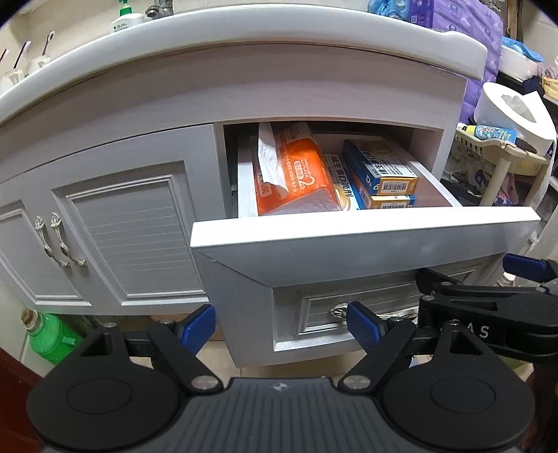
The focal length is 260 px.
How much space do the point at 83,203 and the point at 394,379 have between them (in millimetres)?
422

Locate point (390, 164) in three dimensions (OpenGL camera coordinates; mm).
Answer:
(147, 108, -316)

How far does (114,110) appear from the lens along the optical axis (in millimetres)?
221

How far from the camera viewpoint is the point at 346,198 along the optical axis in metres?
0.331

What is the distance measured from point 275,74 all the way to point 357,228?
0.674ft

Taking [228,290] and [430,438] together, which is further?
[228,290]

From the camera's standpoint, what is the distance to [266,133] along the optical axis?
0.876 feet

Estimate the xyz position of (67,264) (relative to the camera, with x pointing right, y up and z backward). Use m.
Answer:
(-0.404, -0.037, -0.367)

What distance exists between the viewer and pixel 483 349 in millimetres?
62

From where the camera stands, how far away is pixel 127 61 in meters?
0.177

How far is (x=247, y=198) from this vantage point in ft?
0.792

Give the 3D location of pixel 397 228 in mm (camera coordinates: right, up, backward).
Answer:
(57, 8, -119)

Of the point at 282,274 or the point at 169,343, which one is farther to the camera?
the point at 282,274

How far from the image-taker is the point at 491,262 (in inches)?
6.78

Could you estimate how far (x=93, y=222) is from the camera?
33.2 cm

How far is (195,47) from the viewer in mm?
186

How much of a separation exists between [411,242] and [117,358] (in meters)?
0.140

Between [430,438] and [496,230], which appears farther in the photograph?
[496,230]

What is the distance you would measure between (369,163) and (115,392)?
0.342m

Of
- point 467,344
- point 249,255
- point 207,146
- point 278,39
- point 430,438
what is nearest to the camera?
point 430,438

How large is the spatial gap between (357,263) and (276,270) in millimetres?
42

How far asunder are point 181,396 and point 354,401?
43 millimetres

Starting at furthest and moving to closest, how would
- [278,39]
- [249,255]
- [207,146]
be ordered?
[207,146] > [278,39] > [249,255]
